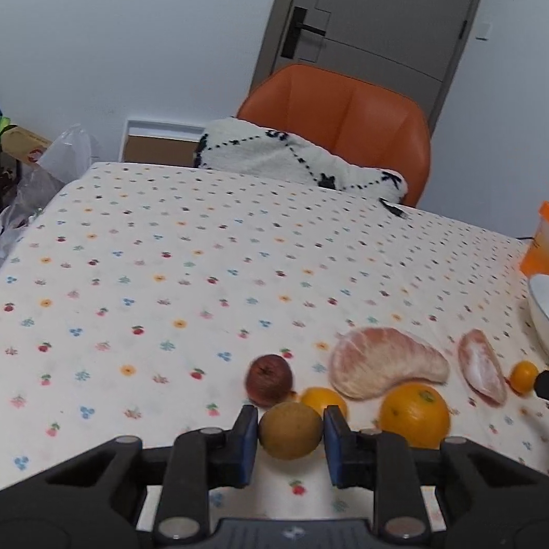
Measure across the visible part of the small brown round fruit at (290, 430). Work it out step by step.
Real size ≈ 2.2 cm
Opposite edges: (290, 402), (290, 459)
Apparent size = 459 - 402 = 57 px
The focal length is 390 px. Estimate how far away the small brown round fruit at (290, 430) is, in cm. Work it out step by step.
Depth = focal length · real size / apparent size = 390 · 2.2 / 57 = 15.1 cm
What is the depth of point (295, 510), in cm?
15.3
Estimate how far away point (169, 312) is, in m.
0.227
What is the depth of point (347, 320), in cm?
26.8
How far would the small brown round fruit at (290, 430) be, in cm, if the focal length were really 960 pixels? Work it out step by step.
Depth = focal length · real size / apparent size = 960 · 2.2 / 57 = 37.1 cm
